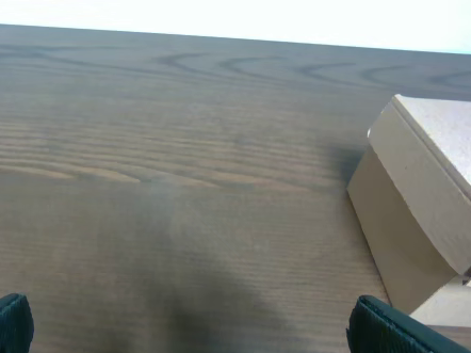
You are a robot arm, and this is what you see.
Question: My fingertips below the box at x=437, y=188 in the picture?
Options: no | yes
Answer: yes

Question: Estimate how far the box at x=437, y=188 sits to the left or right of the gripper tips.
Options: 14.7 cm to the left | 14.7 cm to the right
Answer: 14.7 cm to the right

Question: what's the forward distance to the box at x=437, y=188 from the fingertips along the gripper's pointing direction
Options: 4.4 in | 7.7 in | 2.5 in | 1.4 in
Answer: 4.4 in

